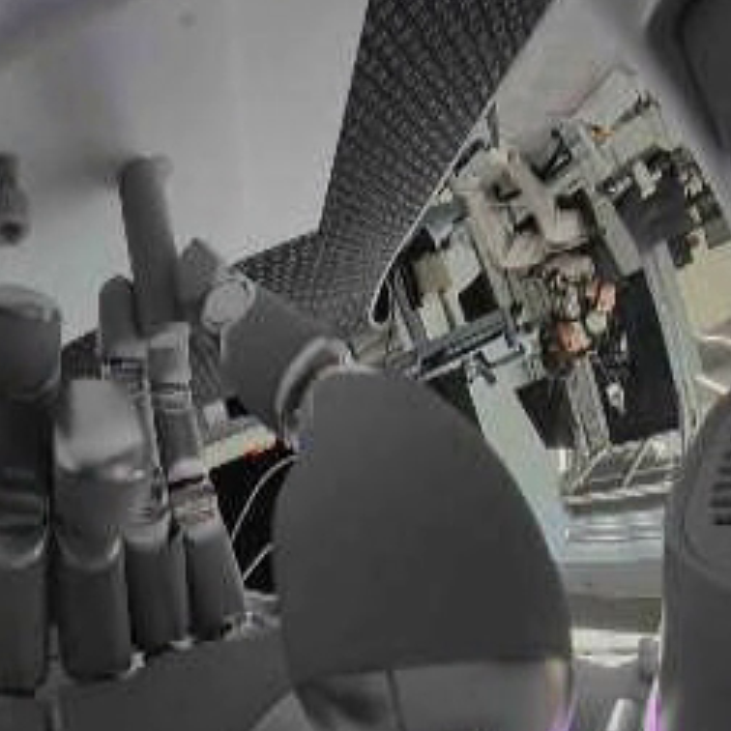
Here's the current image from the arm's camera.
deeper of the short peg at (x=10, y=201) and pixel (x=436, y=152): Pixel (x=436, y=152)
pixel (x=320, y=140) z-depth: 165mm
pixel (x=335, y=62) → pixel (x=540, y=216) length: 2382mm
